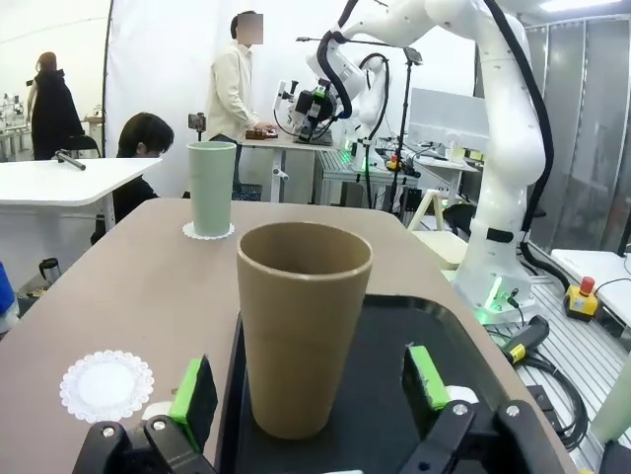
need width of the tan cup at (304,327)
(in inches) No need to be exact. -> 3
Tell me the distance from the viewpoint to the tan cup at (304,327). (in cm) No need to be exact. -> 20
